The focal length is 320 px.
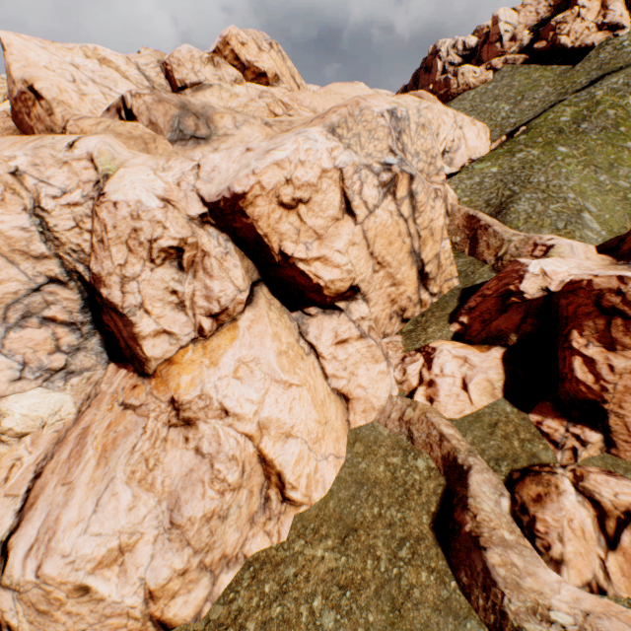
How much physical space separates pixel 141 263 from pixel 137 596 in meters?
14.6

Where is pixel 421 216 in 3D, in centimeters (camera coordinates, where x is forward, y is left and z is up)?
(2192, -736, 688)

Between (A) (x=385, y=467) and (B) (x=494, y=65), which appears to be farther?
(B) (x=494, y=65)

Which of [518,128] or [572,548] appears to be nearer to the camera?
[572,548]

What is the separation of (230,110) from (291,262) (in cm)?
1555

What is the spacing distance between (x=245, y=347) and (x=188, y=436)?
508cm

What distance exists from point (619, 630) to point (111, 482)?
19.1m

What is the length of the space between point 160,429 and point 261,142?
18944mm

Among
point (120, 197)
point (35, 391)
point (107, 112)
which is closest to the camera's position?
point (120, 197)

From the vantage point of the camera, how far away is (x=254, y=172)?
16.2 m

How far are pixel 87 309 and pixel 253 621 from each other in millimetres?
19533

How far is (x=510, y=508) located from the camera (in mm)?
13508

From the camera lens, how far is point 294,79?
4122 centimetres

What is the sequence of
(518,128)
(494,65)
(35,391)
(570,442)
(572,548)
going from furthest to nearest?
(494,65) → (518,128) → (35,391) → (570,442) → (572,548)

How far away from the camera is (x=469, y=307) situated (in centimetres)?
2362

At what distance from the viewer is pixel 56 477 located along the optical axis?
15.2m

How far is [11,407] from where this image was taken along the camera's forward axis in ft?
57.5

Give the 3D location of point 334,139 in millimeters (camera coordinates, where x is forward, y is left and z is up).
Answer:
(19844, -1209, 11069)

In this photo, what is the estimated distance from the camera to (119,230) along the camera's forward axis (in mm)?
16906

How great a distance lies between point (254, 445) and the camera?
15.6 meters

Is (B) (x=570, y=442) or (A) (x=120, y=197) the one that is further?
(A) (x=120, y=197)

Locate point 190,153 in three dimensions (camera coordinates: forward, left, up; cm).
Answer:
(2208, 873, 1135)

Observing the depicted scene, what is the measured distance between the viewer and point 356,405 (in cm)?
1927
